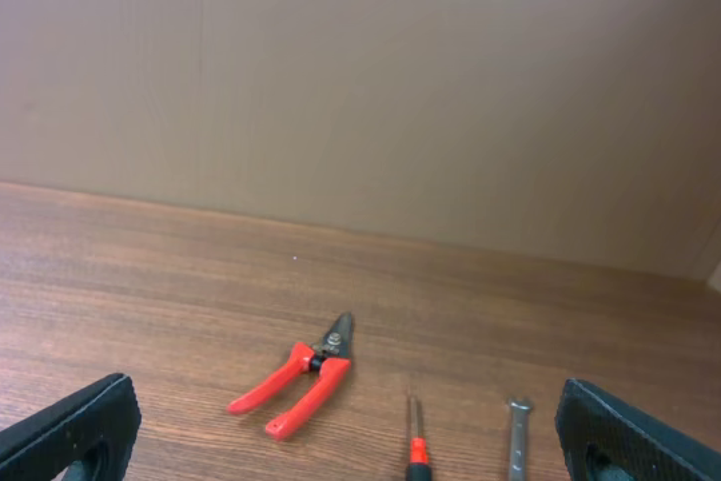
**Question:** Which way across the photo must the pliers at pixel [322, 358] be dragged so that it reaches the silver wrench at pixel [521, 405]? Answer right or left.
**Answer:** Right

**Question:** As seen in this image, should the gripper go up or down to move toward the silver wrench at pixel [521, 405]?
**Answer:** Down

